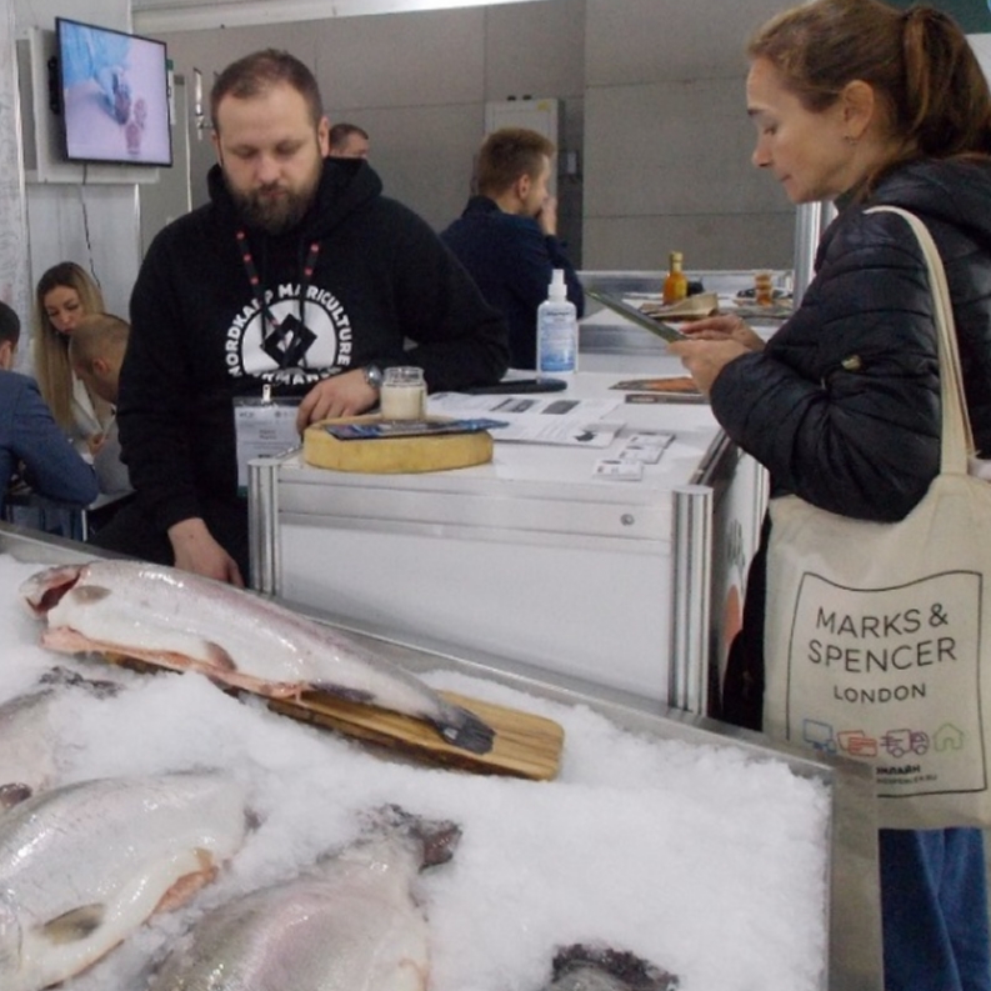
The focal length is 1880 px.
[request] How far is the canvas tote bag from me, looking through this camera?
[1] 8.38 m
[2] 2.30 m
[3] 4.39 m
[4] 1.21 m
[reply] 2
[request] How far is pixel [639, 832] from me, looking through this camera?
[1] 3.31 m
[2] 1.96 m
[reply] 2
[request] How far is pixel [413, 445] from me, looking through this camera?
[1] 2.53 m
[2] 3.87 m
[reply] 1
[request] How far is pixel [820, 171] from me, looking through this camera?
[1] 2.55 m
[2] 4.81 m
[reply] 1
